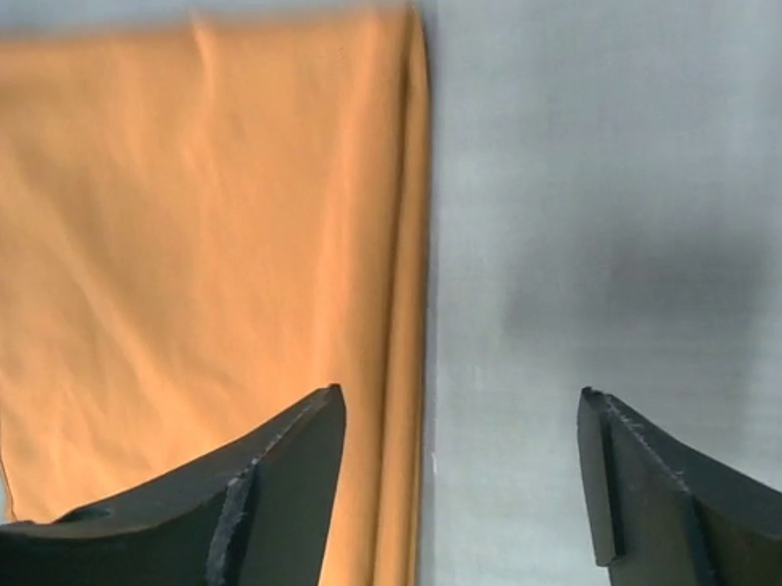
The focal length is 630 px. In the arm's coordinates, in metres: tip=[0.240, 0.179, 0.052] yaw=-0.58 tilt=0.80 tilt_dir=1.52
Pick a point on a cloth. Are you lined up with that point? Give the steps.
Cloth: at (195, 198)
Spot straight below the gripper: (524, 370)
Offset right in the image ≈ -0.127 m
Offset up in the image ≈ 0.048 m
Image right, in the arm's axes = (cos(yaw), sin(yaw)) = (cos(-0.58), sin(-0.58)) = (0.836, -0.548)
Image up, in the arm's axes = (-sin(yaw), cos(yaw)) = (0.548, 0.836)
Move = offset right × image right + offset up × image up = -0.127 × (0.836, -0.548) + 0.048 × (0.548, 0.836) = (-0.080, 0.110) m
New position = tip + move = (0.240, 0.179) + (-0.080, 0.110) = (0.160, 0.289) m
Distance to move = √((-0.080)² + 0.110²) = 0.136 m
Lined up (within 0.02 m)? 0.136 ≥ 0.02, so no
